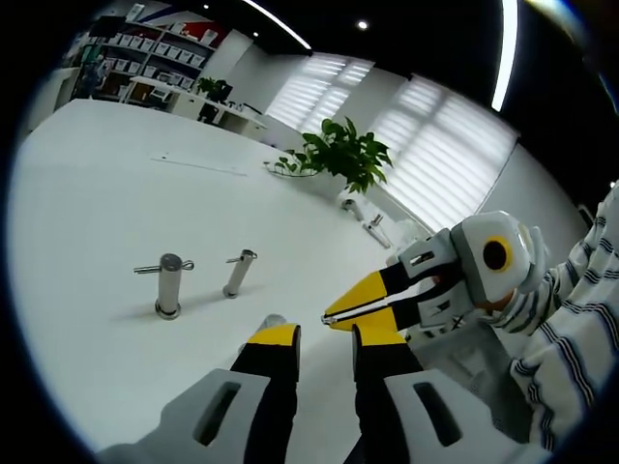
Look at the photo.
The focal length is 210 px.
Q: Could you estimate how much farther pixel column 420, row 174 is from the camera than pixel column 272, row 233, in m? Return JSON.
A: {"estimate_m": 1.79}
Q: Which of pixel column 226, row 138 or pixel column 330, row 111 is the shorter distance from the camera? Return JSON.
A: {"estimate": "pixel column 226, row 138"}
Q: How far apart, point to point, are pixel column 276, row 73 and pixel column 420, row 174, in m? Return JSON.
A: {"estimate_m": 3.78}
